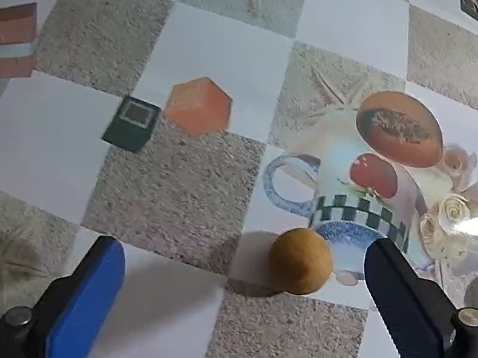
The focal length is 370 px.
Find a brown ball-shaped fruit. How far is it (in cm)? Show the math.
Position in the image: (301, 263)
Edges: (268, 261), (332, 261)
Span in the image = 332 - 268 = 64 px
Physical span: about 2.5 cm
Distance from the camera = focal length * physical span / span in the image = 370 * 2.5 / 64 = 14.5 cm
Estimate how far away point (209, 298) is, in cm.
14.4
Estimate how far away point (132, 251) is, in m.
0.146
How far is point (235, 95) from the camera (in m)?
0.177
